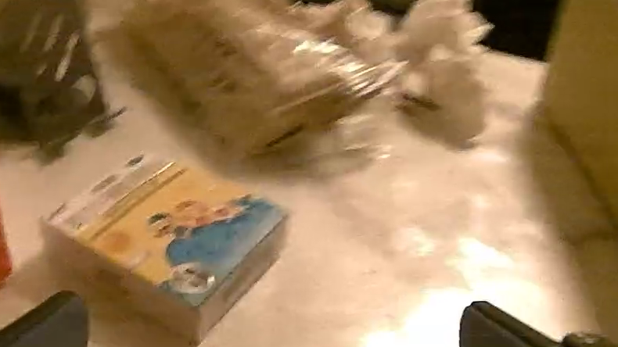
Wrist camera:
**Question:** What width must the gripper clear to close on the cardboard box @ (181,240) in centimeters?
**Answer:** 7.5

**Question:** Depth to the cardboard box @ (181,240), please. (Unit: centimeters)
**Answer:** 21.0

